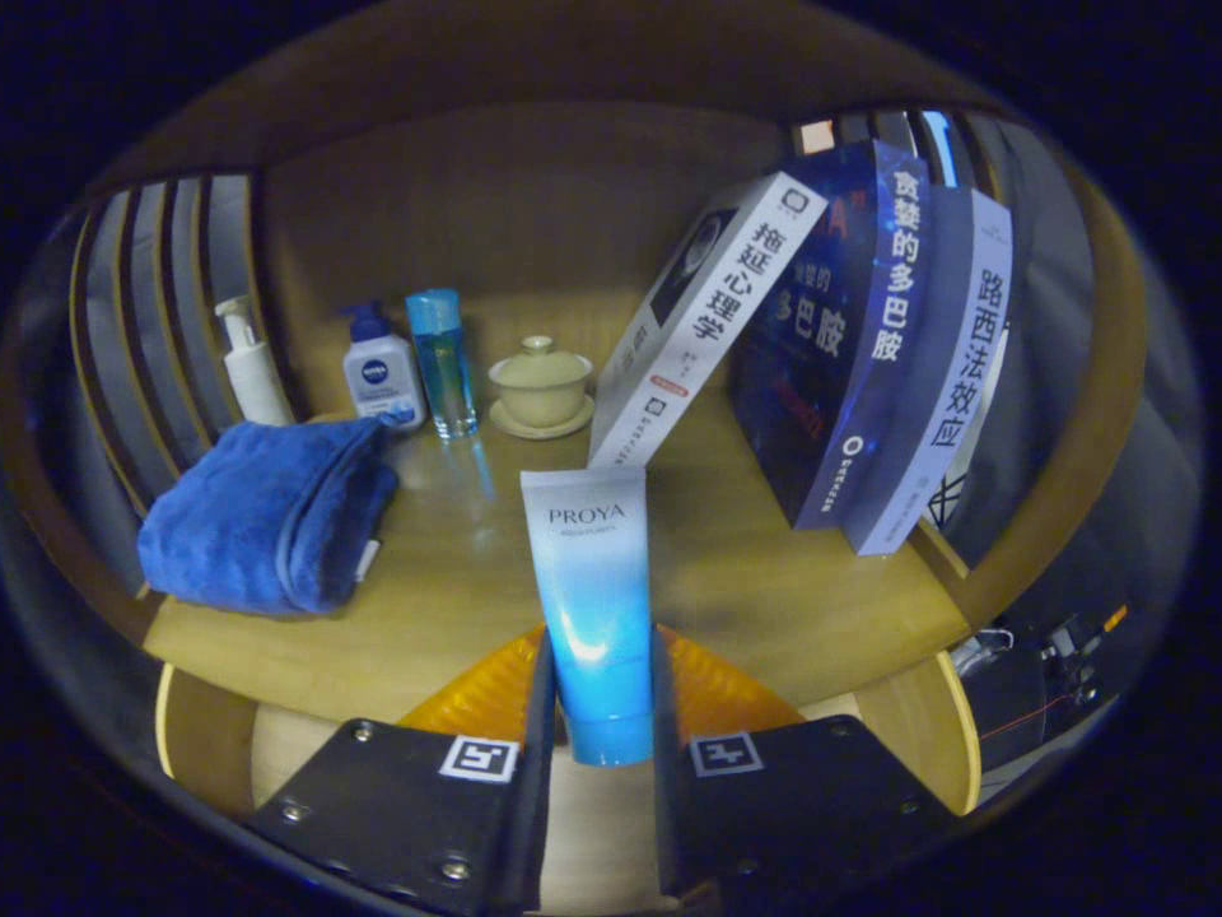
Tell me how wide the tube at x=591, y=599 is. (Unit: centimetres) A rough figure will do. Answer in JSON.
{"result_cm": 3}
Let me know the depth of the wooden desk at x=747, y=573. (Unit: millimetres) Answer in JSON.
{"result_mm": 212}
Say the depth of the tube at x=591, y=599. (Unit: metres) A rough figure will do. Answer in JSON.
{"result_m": 0.12}
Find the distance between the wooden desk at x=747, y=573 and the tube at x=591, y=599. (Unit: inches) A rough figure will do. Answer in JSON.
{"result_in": 5}
